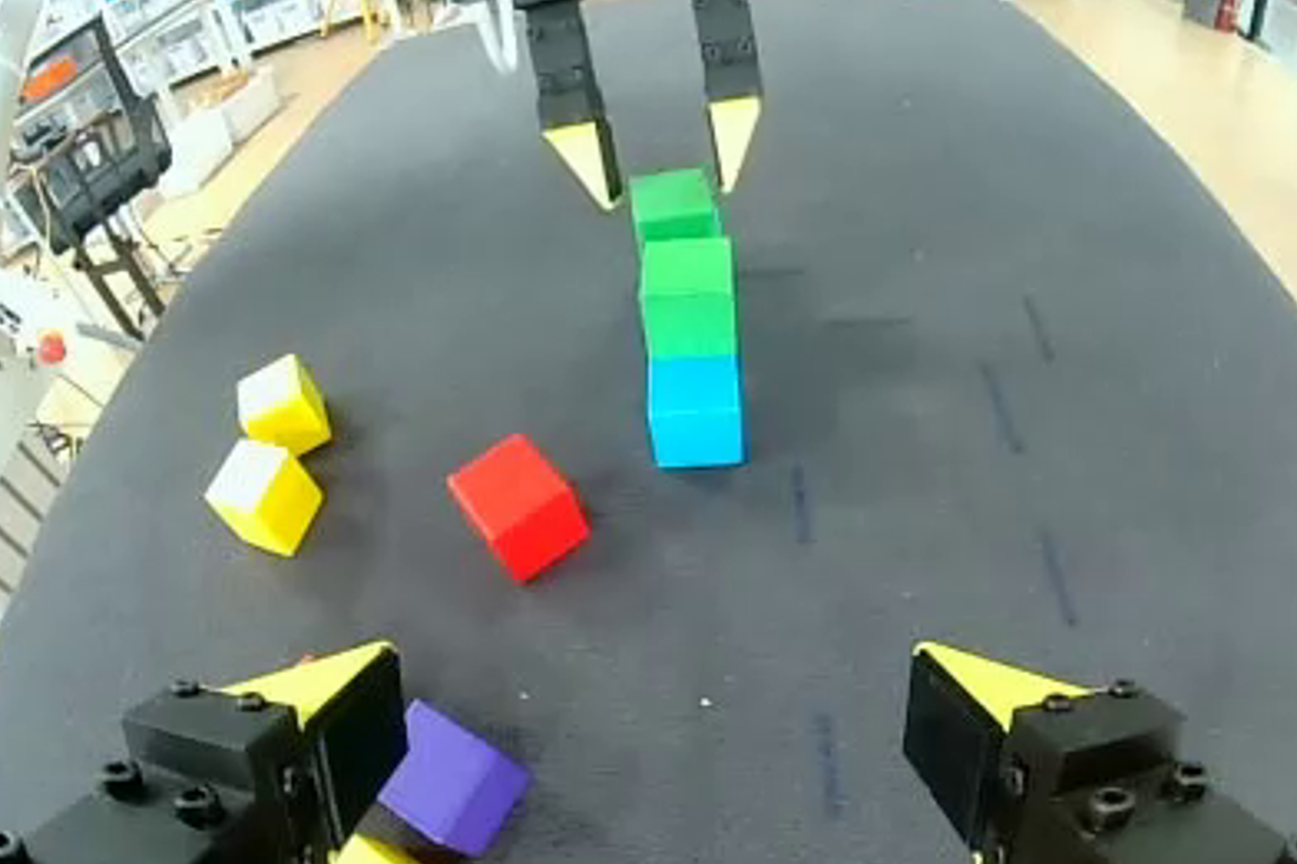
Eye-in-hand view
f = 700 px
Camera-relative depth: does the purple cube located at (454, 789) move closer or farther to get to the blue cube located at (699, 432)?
farther
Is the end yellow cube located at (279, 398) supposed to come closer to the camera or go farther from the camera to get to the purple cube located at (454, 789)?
closer
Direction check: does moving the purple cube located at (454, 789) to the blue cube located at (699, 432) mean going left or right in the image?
right
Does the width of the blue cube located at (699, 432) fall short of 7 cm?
yes
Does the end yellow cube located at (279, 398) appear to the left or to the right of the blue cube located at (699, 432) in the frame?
left
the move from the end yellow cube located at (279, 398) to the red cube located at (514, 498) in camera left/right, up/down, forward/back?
11.2 cm to the right, 3.2 cm down, 4.1 cm back
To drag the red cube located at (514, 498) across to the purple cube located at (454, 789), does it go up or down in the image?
down
